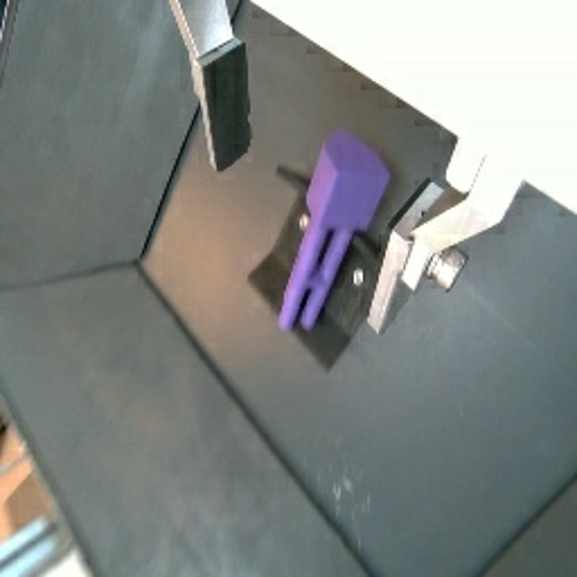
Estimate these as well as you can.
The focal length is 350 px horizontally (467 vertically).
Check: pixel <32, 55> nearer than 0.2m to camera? no
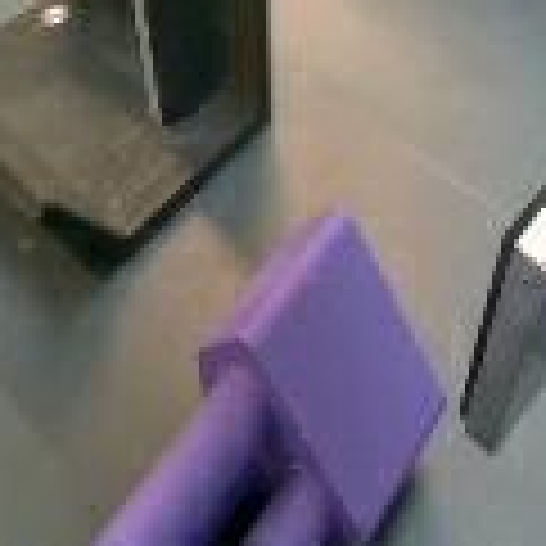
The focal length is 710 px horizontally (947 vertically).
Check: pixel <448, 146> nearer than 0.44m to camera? yes
